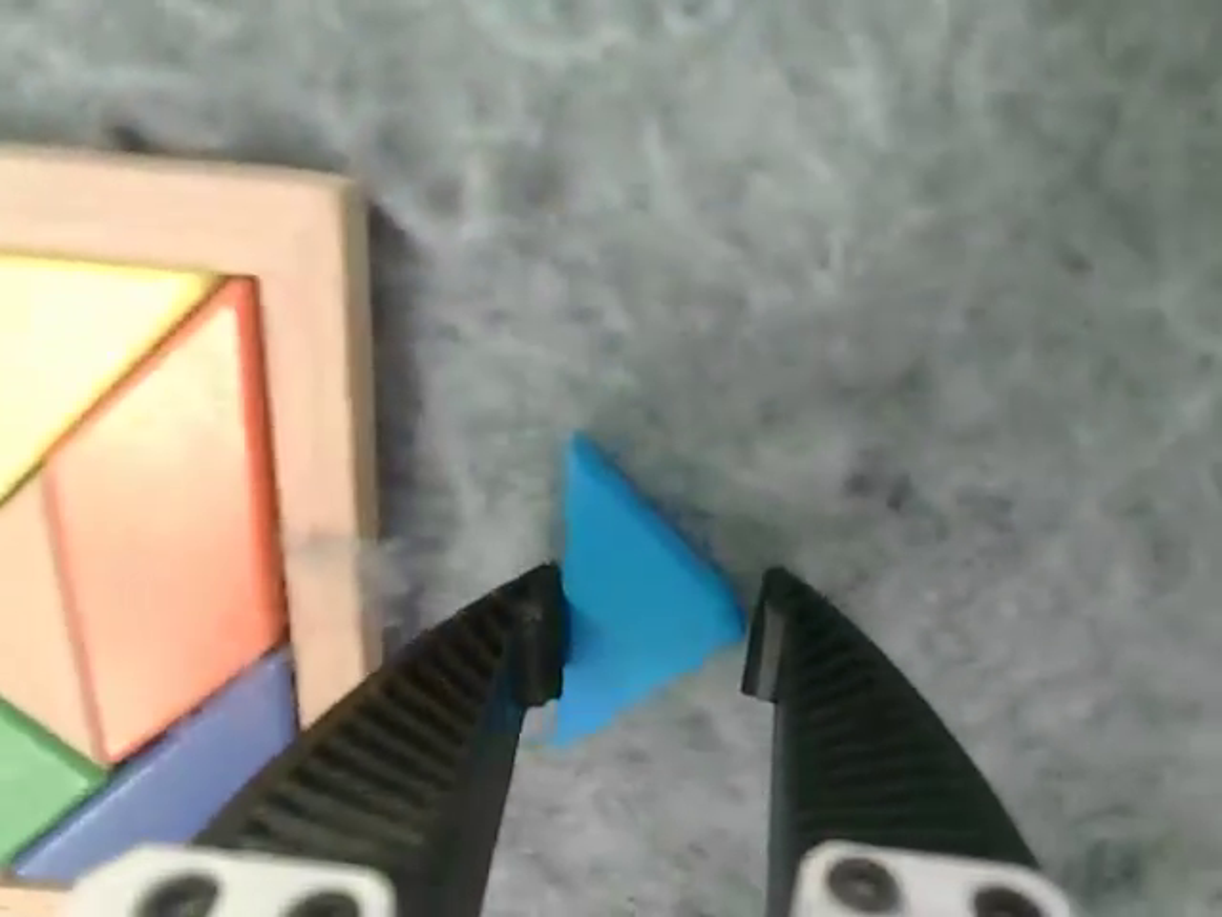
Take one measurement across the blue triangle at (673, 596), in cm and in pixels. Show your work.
Actual size ≈ 2.2 cm
Edge pixels: (563, 589), (735, 600)
Size in the image = √((735 - 563)² + (600 - 589)²) = 172 px
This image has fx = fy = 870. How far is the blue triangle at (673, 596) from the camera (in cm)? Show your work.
Depth = focal length × actual size / size in the image = 870 × 2.2 / 172 = 11.1 cm
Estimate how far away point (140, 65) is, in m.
0.09
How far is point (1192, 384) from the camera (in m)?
0.10
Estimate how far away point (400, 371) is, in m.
0.11
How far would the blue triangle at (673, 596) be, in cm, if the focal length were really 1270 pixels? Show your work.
Depth = focal length × actual size / size in the image = 1270 × 2.2 / 172 = 16.2 cm
